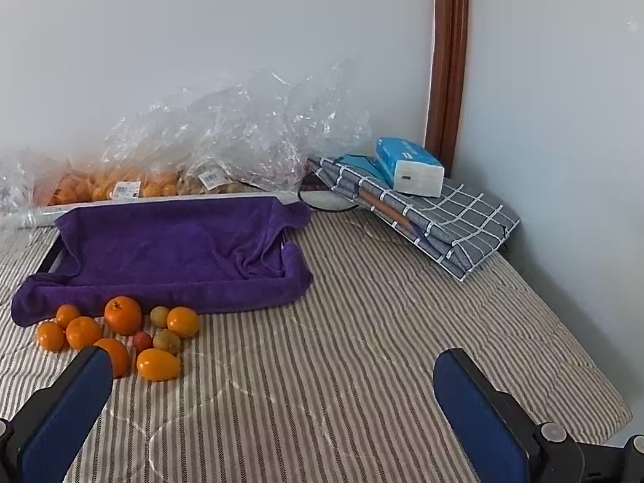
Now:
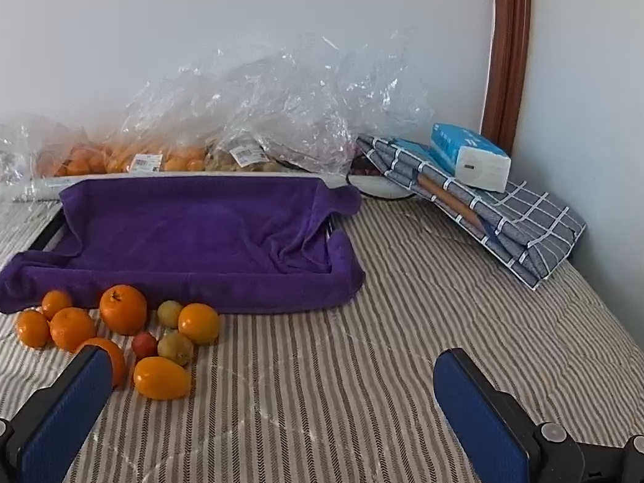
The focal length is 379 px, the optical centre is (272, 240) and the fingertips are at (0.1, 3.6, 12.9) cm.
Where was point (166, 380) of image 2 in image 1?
[161, 365]
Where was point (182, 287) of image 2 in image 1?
[168, 295]
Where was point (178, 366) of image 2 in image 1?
[170, 354]
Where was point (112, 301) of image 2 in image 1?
[114, 309]
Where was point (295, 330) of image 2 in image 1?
[257, 323]
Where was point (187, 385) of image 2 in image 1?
[178, 368]
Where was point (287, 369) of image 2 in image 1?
[252, 352]
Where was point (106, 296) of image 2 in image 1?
[109, 306]
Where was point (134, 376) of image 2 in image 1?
[137, 364]
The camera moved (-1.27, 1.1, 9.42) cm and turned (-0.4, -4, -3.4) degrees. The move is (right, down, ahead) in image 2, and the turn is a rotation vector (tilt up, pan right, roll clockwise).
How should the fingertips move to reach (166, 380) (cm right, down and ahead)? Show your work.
Same point in image 1: (161, 365)
Lens distortion: noticeable, but triangulation still works here
Corrected for the turn = (161, 365) rotated by (0.4, 4, 3.4) degrees = (182, 354)
Parallax in y = 354 − 380 = -26 px
Pixels from centre = 354 − 240 = 114 px
Depth = (focal length × move down − pixels from centre × move ahead) ÷ parallax = (379 × 1.1 − 114 × 9.42) ÷ (-26) = (416.9 − 1073.88) ÷ (-26) = -656.98 ÷ (-26) = 25.3 cm
Right of the camera ≈ -7.7 cm
Down from the camera ≈ 10.1 cm
From the fingertips = (right, down, depth) − fingertips = (-7.7, 10.1, 25.3) − (0.1, 3.6, 12.9) = (-7.8, 6.5, 12.4) cm
Between the fingers? no
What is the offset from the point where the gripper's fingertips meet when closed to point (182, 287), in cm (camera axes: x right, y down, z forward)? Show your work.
Same point in image 1: (168, 295)
Lens distortion: too large to triangulate
Depth ≈ 31.9 cm
Right of the camera ≈ -7.8 cm
Down from the camera ≈ 4.1 cm
From the fingertips = (right, down, depth) − fingertips = (-7.8, 4.1, 31.9) − (0.1, 3.6, 12.9) = (-7.9, 0.5, 19.0) cm
Between the fingers? no
